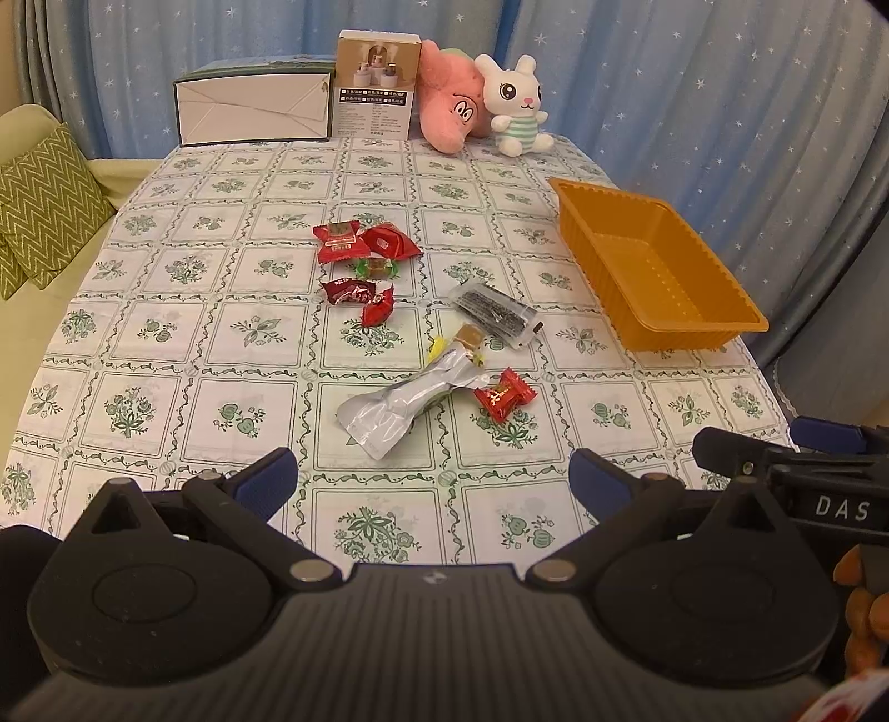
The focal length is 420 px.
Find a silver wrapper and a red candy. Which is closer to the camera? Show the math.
Silver wrapper: at (378, 420), depth ≈ 28.2 cm
Red candy: at (501, 397), depth ≈ 31.1 cm
Depths: 28.2 < 31.1
Closer: silver wrapper
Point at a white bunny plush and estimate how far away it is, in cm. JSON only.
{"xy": [510, 94], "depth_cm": 57.9}
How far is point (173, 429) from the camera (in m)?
0.264
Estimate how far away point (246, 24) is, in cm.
67.7
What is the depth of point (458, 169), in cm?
58.9
